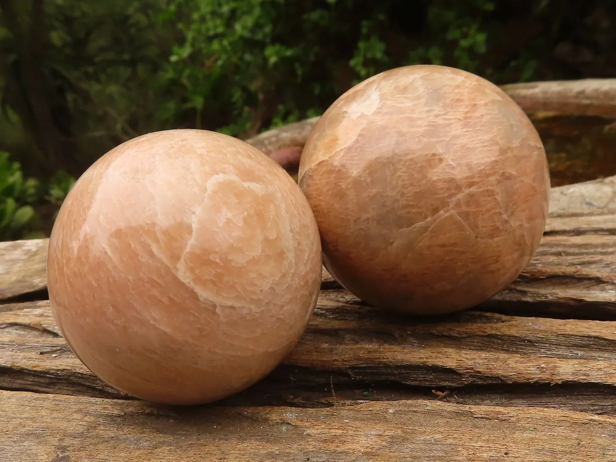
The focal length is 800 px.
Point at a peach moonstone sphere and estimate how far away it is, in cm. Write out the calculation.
Pixel: (184, 266)
Opposite edges: (92, 369), (275, 163)
Apparent span = √((275 - 92)² + (369 - 163)²) = 276 px
True span ≈ 6.5 cm
Distance from the camera = focal length × true span / apparent span = 800 × 6.5 / 276 = 18.8 cm
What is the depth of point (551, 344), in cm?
22.6
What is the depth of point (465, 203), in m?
0.209
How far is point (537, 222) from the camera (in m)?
0.220
